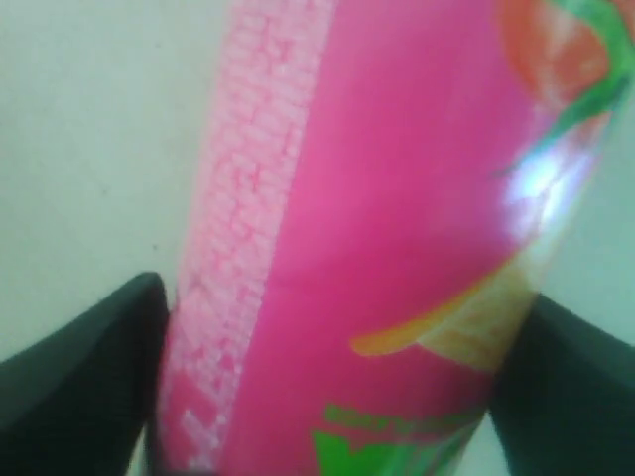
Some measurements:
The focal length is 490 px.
Is pixel column 353, row 178 less than 7in out from the lens? Return a boolean. true
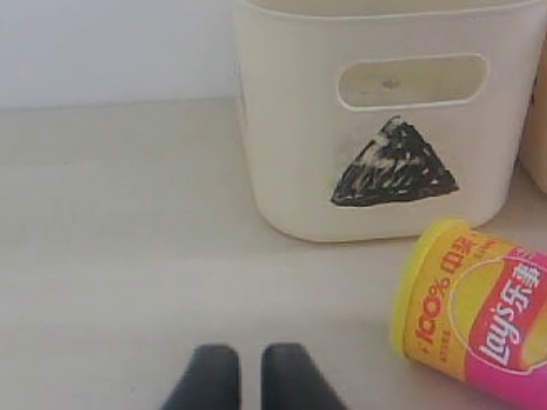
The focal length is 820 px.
Is pixel column 25, row 185 less than 52in out from the lens? Return a boolean. true
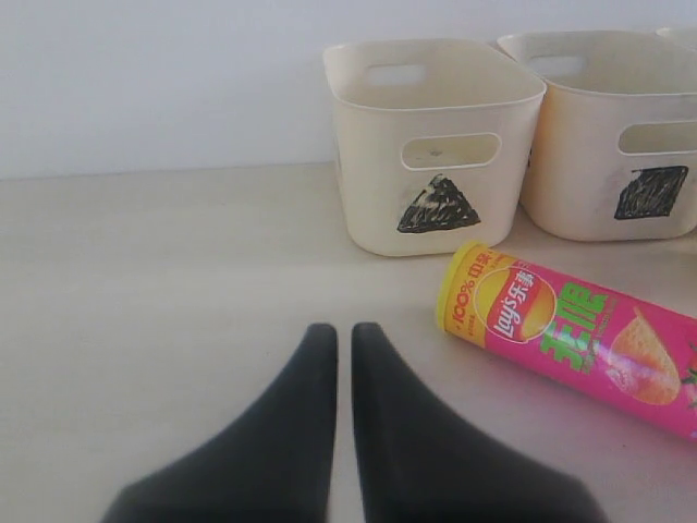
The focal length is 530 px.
Is pixel column 677, row 189 less than 14in out from the lens? Return a boolean. false
